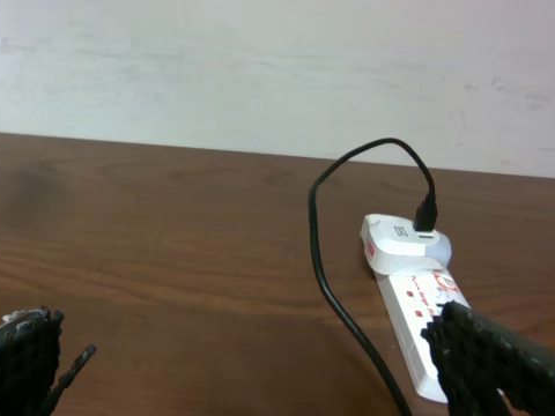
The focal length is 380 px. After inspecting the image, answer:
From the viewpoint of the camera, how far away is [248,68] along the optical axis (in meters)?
0.546

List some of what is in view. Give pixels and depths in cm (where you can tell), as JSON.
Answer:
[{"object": "pale wall", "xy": [242, 58], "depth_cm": 53.8}, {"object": "socket", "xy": [414, 294], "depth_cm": 32.7}, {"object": "black cable", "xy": [330, 296]}]

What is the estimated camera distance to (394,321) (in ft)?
1.058

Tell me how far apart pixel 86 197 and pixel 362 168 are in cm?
40.3

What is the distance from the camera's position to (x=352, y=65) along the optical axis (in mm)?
551

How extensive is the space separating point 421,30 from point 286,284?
40.7 centimetres

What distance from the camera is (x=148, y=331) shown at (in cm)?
29.1

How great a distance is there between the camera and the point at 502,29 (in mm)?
534

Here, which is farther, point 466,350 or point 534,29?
point 534,29

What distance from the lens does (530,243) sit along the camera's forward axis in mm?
470

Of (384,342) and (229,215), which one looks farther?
(229,215)

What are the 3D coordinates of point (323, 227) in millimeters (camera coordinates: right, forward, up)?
(52, 445, -22)

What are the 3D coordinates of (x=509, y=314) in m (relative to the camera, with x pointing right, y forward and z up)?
(0.209, 0.362, -0.097)

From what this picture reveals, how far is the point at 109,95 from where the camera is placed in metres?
0.554

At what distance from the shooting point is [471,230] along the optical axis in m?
0.479

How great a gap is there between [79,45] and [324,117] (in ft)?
1.248

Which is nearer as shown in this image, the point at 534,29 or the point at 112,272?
the point at 112,272

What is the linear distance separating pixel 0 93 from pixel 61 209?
293 mm
